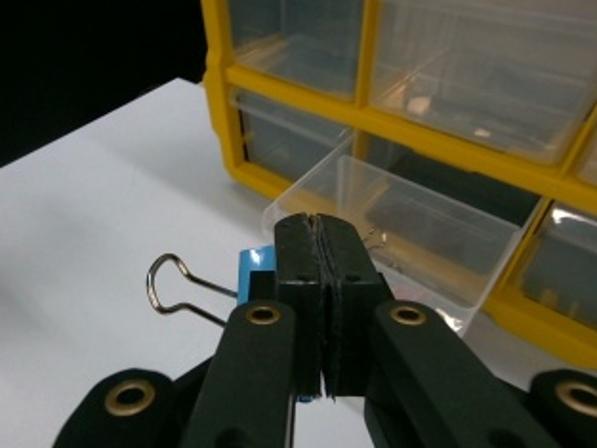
**If you measured from the camera, would the surface at 491,254 or the surface at 578,54 be closer?**
surface at 578,54

**If you measured from the camera, would the surface at 0,216 or the surface at 266,29 be closer?**
surface at 266,29

**If you measured from the camera, would the surface at 182,241 or the surface at 111,75 be closer?**
surface at 182,241

**is the surface at 294,79 closer than 20 centimeters to the camera
Reply YES or NO.**
NO.

**Could you work out the distance between the surface at 294,79 and the surface at 0,216 (centimeters)?**
32

